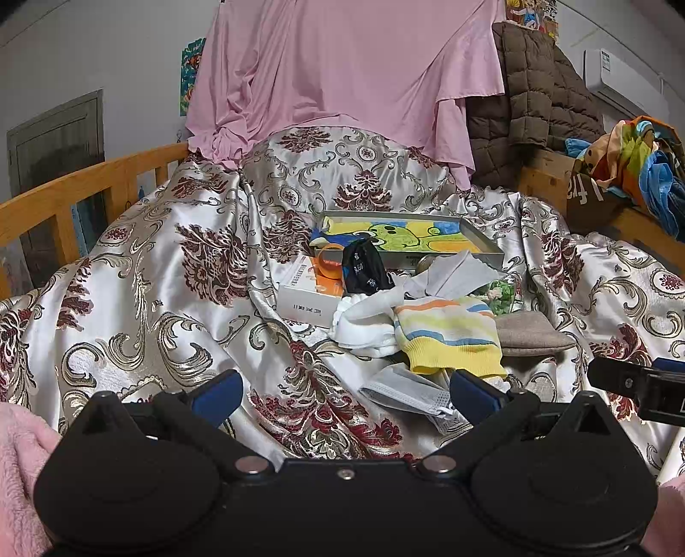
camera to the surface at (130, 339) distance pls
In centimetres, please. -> 27.9
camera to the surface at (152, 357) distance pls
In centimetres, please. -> 25.4
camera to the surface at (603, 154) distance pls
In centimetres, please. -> 47.8
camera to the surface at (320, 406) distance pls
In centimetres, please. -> 26.3
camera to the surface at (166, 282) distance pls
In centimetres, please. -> 31.1
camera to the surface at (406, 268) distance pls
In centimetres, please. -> 55.2
